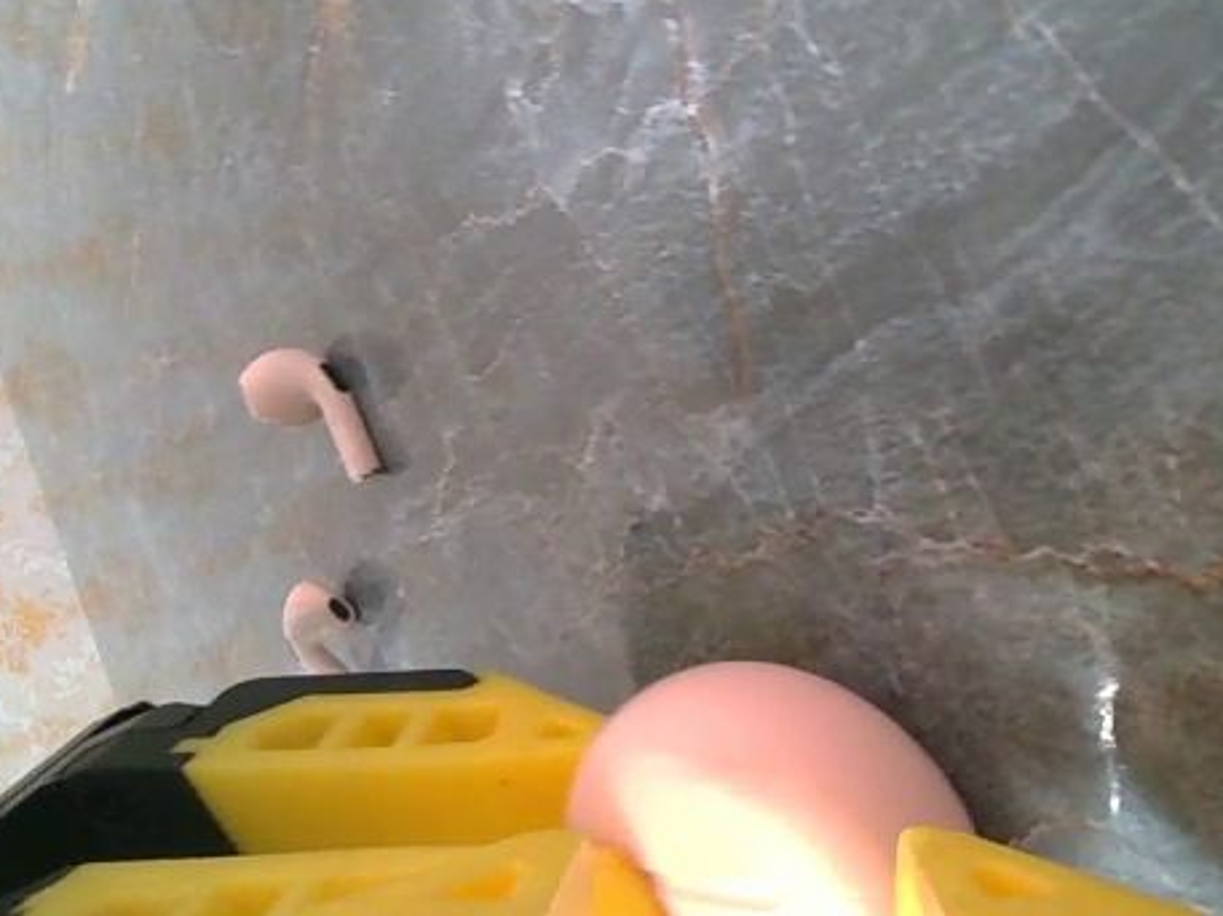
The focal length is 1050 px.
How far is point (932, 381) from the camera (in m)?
0.097
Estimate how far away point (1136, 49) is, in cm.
7.5
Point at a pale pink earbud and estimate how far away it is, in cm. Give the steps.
Pixel: (287, 384)
Edge pixels: (251, 363), (373, 442)
Size in the image = sqrt((373 - 251)^2 + (442 - 363)^2) = 145 px
Physical size: about 2.8 cm
Distance from the camera = focal length * physical size / size in the image = 1050 * 2.8 / 145 = 20.3 cm
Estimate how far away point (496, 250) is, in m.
0.148
